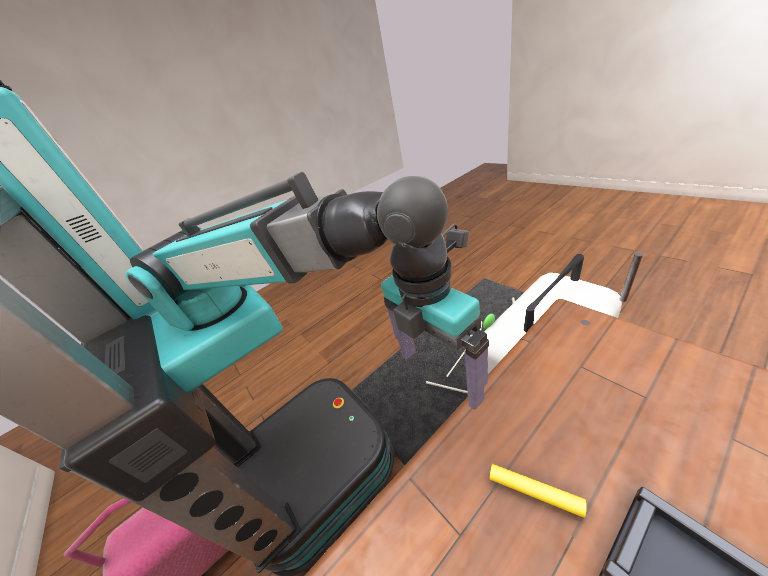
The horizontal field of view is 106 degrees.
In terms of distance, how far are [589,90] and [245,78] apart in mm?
3297

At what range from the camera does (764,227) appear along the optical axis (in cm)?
187.2

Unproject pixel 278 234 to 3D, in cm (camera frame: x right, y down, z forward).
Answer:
(-13.2, -6.7, 36.5)

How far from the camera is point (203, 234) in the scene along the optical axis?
0.490m

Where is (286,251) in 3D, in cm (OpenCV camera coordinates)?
(-12.7, -4.8, 37.9)

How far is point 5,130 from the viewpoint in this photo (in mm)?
513

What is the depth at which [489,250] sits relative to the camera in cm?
234.3

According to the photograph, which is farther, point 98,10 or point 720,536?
point 98,10

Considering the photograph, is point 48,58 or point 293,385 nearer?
point 293,385

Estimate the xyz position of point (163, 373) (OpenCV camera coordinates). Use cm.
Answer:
(-42.7, 16.5, 56.3)

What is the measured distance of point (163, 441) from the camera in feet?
1.679

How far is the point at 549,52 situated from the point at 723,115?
135.3 cm

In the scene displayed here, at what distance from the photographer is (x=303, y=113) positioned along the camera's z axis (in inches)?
139.35

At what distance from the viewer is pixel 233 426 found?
3.360ft

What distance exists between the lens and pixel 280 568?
0.892 metres

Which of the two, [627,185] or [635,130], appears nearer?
[635,130]

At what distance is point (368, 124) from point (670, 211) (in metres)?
3.536

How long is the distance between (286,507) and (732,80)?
3.458 m

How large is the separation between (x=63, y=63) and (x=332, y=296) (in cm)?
280.3

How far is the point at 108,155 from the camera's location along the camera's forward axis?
8.589 ft

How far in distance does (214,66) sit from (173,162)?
1027 millimetres

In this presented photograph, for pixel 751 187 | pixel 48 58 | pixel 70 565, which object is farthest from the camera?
pixel 48 58

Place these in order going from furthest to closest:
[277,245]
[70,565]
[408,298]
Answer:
[70,565]
[277,245]
[408,298]
